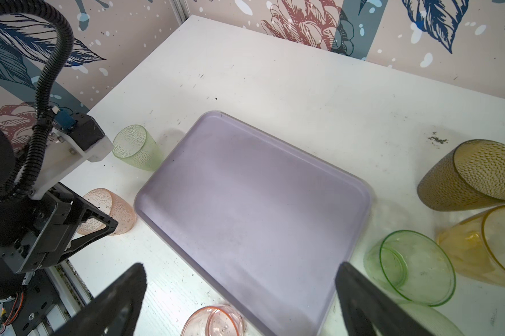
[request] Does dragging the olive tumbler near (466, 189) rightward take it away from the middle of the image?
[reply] yes
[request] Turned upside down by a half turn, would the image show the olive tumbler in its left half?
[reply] yes
